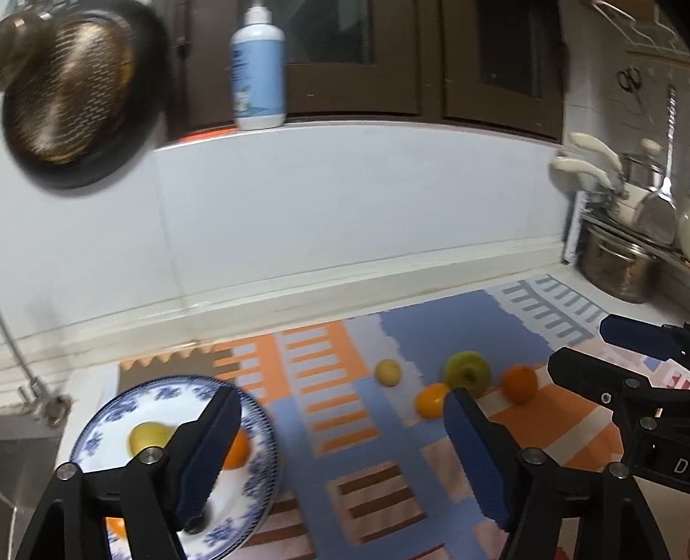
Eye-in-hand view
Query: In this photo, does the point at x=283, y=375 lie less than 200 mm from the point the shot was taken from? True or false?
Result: false
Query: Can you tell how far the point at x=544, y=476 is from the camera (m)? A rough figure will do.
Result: 0.06 m
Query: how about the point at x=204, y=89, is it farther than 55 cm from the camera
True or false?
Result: false
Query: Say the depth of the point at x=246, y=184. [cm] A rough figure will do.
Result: 34 cm
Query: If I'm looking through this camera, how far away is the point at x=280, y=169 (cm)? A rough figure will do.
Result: 35 cm
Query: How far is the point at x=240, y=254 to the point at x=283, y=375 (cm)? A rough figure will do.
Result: 15 cm
